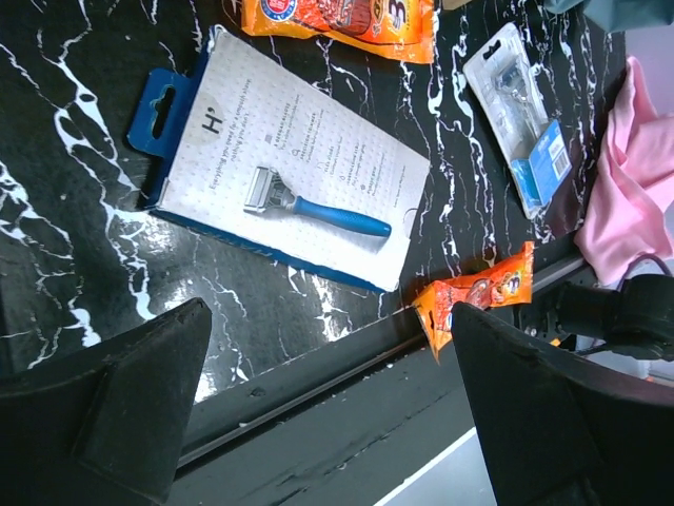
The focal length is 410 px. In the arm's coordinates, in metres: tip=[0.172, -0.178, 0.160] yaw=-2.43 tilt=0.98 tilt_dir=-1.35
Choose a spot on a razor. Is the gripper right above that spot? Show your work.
Razor: at (270, 194)
Where the gripper would land: (203, 276)
Error right in the picture ≈ 0.031 m
Error up in the picture ≈ 0.053 m
Picture right, in the arm's axes = (cos(yaw), sin(yaw)) = (cos(-2.43), sin(-2.43)) = (-0.757, -0.653)
Picture up, in the arm's axes = (-sin(yaw), cos(yaw)) = (0.653, -0.757)
Move = error right × picture right + error up × picture up = 0.031 × (-0.757, -0.653) + 0.053 × (0.653, -0.757) = (0.011, -0.060) m
New position = tip + move = (0.172, -0.178) + (0.011, -0.060) = (0.183, -0.238) m
Distance to move = √(0.011² + (-0.060)²) = 0.061 m
Lined up (within 0.02 m)? 0.061 ≥ 0.02, so no
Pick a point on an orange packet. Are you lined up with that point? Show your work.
Orange packet: at (392, 28)
Where the gripper would land: (203, 276)
Error right in the picture ≈ 0.138 m
Error up in the picture ≈ 0.191 m
Picture right, in the arm's axes = (cos(yaw), sin(yaw)) = (cos(-2.43), sin(-2.43)) = (-0.757, -0.653)
Picture up, in the arm's axes = (-sin(yaw), cos(yaw)) = (0.653, -0.757)
Move = error right × picture right + error up × picture up = 0.138 × (-0.757, -0.653) + 0.191 × (0.653, -0.757) = (0.020, -0.235) m
New position = tip + move = (0.172, -0.178) + (0.020, -0.235) = (0.192, -0.413) m
Distance to move = √(0.020² + (-0.235)²) = 0.236 m
Lined up (within 0.02 m)? 0.236 ≥ 0.02, so no
